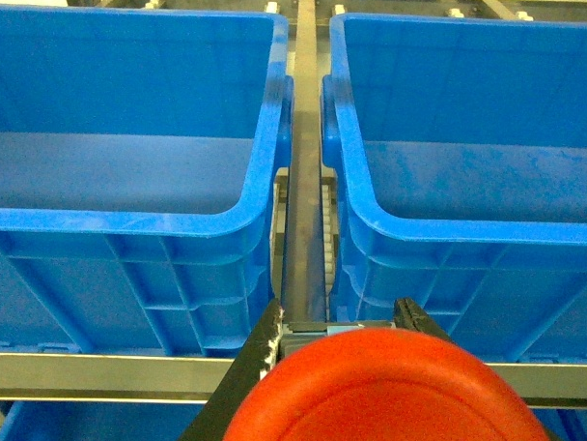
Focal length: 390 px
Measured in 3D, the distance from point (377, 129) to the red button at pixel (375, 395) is 0.467 meters.
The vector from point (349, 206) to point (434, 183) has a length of 0.298 meters.
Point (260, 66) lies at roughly 0.440 meters from the camera.
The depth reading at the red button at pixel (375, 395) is 0.064 meters.
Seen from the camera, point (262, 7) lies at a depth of 0.964 meters.
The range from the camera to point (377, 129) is 0.498 meters.
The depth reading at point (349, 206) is 0.207 meters.
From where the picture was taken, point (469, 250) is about 0.199 meters away.
